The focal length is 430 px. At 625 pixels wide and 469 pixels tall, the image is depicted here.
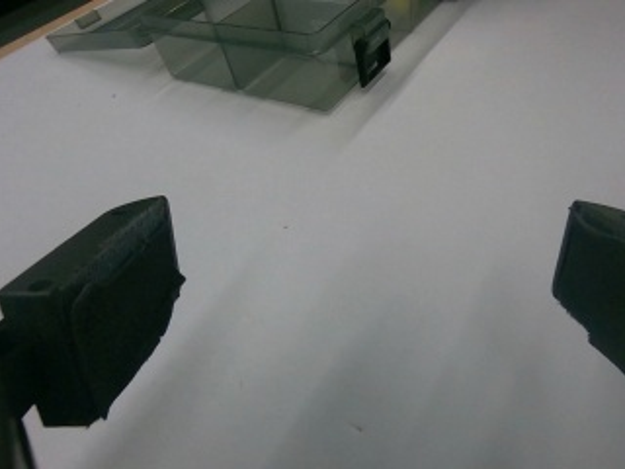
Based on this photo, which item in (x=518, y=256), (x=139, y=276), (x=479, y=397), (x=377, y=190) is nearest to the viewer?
(x=139, y=276)

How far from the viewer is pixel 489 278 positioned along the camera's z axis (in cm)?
13.9

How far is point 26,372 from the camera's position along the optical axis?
0.217 ft

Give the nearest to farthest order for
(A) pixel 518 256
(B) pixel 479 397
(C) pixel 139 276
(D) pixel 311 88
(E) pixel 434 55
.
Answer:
1. (C) pixel 139 276
2. (B) pixel 479 397
3. (A) pixel 518 256
4. (D) pixel 311 88
5. (E) pixel 434 55

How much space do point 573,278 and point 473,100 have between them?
146 millimetres

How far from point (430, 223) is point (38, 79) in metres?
0.317

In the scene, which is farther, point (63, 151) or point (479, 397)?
point (63, 151)

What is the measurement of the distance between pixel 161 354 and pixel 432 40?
0.745 feet

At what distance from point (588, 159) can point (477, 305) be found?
0.086 metres

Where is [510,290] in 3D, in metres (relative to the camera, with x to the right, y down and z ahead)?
(0.065, 0.018, 0.134)

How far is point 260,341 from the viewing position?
0.464ft

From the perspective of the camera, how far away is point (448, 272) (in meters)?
0.144

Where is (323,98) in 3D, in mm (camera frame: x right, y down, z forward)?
(6, -68, 214)

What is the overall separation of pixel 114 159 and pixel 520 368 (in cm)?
21.6

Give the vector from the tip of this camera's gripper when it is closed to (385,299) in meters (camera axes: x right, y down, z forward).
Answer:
(0.009, 0.020, 0.031)

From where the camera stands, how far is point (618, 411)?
105 millimetres

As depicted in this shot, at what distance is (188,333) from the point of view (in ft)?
0.489

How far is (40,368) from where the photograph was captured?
0.067 meters

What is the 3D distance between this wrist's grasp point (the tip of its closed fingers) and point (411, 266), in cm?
4.3

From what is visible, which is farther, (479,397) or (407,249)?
(407,249)

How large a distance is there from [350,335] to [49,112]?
26.1cm

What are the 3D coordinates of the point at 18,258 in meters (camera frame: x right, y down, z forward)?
(-0.129, 0.011, 0.193)

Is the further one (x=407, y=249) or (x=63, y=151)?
(x=63, y=151)

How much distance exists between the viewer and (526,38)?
23.4cm

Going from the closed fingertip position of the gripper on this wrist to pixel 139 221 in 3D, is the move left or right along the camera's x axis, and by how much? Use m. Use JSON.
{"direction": "left", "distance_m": 0.050}

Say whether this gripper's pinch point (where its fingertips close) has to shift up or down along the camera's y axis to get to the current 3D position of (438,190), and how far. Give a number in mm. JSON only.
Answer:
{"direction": "up", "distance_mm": 20}

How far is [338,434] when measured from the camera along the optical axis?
0.383ft
